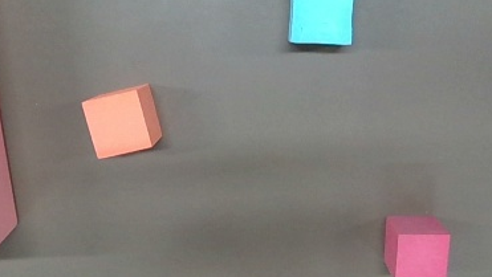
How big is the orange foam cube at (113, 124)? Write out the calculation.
Physical size ≈ 7.0 cm
Edges: (89, 130), (155, 114)
Size in pixels = √((155 − 89)² + (130 − 114)²) = 68 px
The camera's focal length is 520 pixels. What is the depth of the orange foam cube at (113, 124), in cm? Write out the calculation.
Distance = focal length × physical size / size in pixels = 520 × 7.0 / 68 = 53.5 cm
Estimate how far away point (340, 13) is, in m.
0.515
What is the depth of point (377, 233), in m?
0.629
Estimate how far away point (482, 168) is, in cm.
61.2
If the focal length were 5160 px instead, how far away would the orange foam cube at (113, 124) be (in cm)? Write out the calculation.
Distance = focal length × physical size / size in pixels = 5160 × 7.0 / 68 = 531.2 cm
